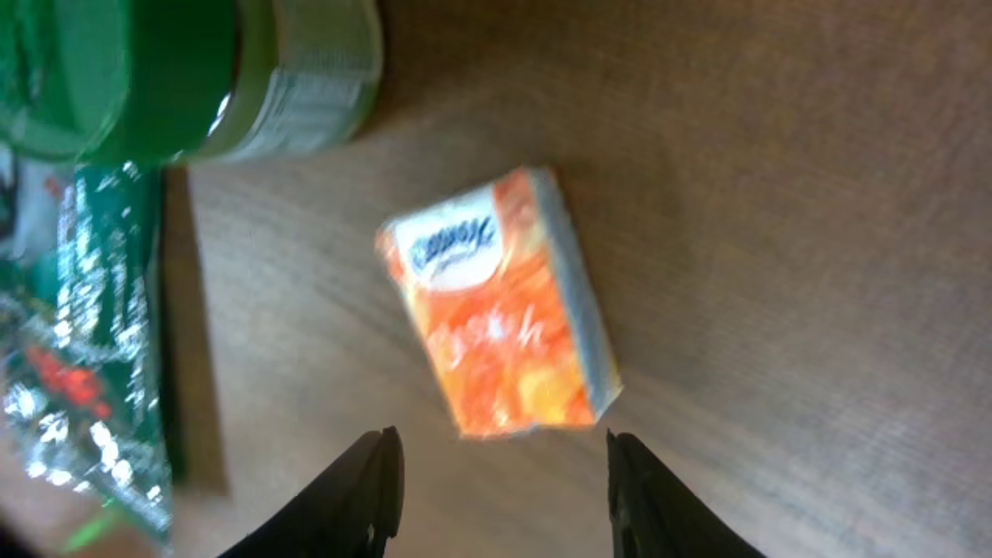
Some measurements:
fingertip-to-green packet located at x=81, y=216 displacement: 0.173m left, 0.008m up, 0.128m forward.
the green-lidded jar located at x=146, y=79 offset from fingertips along pointing direction: 0.030m.
end effector approach distance the small orange tissue pack located at x=481, y=253: 0.054m.
gripper line to the small orange tissue pack located at x=481, y=253, vertical (wrist cam): 0.021m up.
Up or down in image to aim the fingers at the green-lidded jar located at x=146, y=79: Up.
